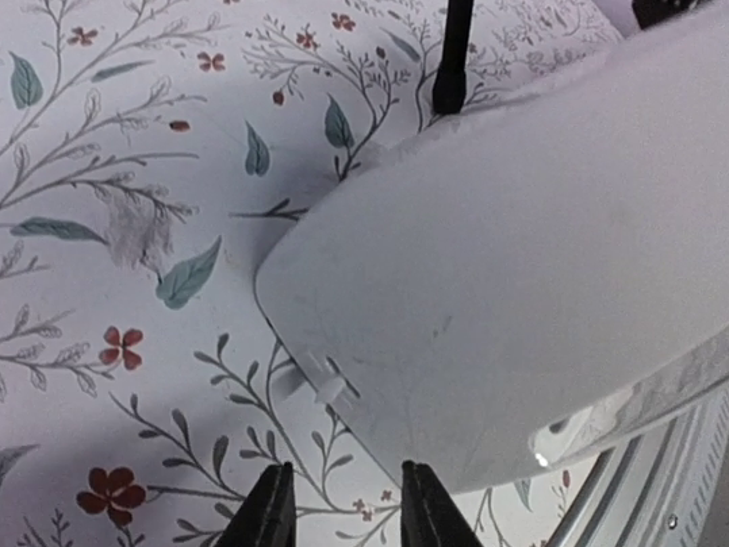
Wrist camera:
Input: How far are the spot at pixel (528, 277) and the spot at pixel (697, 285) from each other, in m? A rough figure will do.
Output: They're about 0.04 m apart.
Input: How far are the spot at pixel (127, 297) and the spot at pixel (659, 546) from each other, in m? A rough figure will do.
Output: They're about 0.30 m apart.
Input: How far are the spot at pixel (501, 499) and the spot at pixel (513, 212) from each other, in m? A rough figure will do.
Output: They're about 0.14 m apart.
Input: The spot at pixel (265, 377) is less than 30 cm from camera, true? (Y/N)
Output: Y
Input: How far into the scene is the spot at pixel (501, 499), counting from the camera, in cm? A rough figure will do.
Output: It's 17 cm away.
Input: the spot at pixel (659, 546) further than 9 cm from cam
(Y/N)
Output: Y
